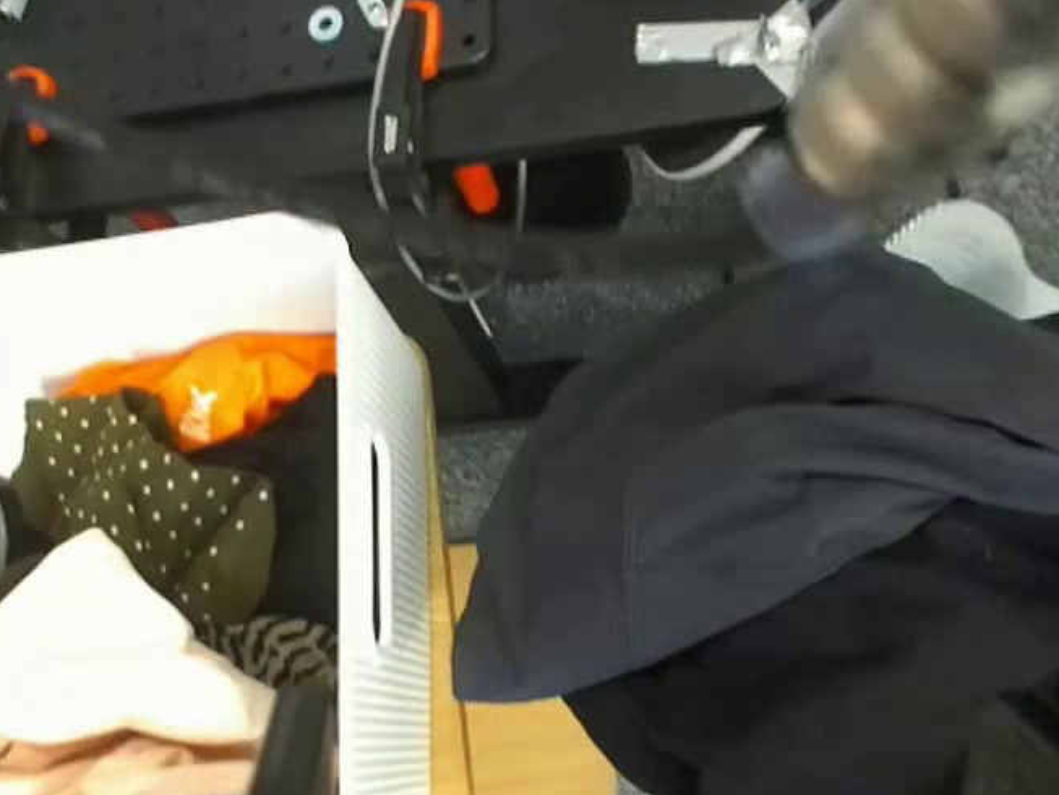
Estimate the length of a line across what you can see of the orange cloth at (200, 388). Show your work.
Real span ≈ 5.1 cm
Opposite edges: (191, 350), (213, 441)
Span in the image = √((213 − 191)² + (441 − 350)²) = 94 px
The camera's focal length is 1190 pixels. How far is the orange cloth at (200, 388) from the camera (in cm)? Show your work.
Depth = focal length × real span / span in the image = 1190 × 5.1 / 94 = 64.6 cm
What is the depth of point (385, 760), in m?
0.536
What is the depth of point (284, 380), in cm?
63.1
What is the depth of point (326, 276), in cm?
58.3
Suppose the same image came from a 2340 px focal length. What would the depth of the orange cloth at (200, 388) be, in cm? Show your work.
Depth = focal length × real span / span in the image = 2340 × 5.1 / 94 = 127.0 cm
